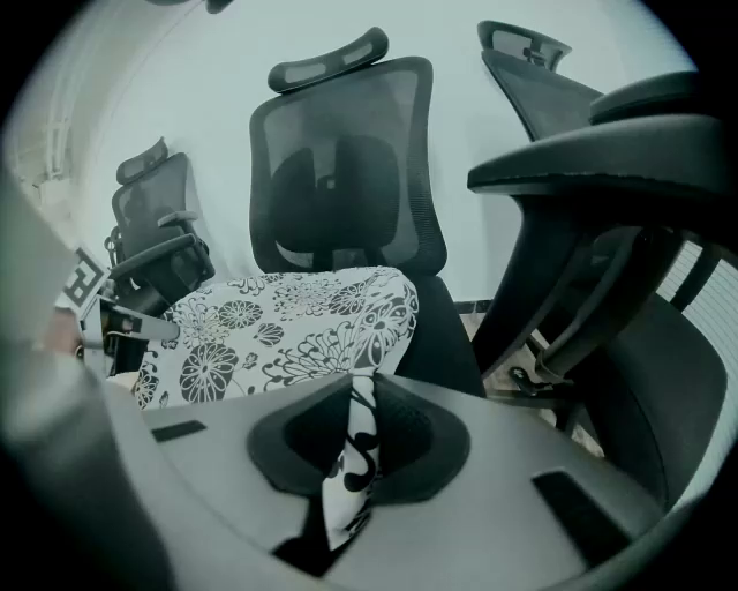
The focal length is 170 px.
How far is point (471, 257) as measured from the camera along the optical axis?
2.190 ft

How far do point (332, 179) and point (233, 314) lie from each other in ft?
1.034

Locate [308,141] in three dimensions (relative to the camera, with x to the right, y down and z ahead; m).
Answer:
(-0.135, -0.344, 0.315)

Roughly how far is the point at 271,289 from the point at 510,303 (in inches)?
12.67

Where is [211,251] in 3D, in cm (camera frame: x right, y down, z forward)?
(-86.4, -22.5, 76.6)

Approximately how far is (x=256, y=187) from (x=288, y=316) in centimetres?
38.1

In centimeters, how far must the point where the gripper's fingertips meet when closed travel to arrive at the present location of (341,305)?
12.2

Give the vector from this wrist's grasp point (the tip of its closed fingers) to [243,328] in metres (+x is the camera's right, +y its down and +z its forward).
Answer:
(-0.161, -0.003, 0.099)

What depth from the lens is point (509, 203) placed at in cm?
51.7

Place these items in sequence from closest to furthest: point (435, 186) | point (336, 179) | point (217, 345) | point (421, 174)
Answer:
point (217, 345) → point (421, 174) → point (336, 179) → point (435, 186)

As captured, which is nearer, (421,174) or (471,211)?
(421,174)

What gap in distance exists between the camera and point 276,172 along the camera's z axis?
1.144ft

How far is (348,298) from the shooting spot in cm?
22.5

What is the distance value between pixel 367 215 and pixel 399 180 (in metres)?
0.092

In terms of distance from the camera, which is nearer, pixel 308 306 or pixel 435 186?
pixel 308 306

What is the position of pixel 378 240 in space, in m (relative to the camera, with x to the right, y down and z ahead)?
(0.024, -0.106, 0.355)

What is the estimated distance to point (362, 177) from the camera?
1.016ft

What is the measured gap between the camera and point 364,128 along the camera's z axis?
28.2 centimetres

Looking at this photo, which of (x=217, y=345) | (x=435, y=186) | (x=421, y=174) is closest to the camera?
(x=217, y=345)

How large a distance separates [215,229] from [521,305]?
44.29 inches

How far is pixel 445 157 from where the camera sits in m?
0.478

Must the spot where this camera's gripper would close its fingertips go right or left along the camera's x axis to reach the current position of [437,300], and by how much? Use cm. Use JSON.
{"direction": "right", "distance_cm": 11.7}

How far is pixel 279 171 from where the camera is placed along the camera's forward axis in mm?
346

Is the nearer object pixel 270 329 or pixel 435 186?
pixel 270 329

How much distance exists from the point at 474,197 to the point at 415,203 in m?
0.426

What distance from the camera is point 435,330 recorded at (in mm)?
198
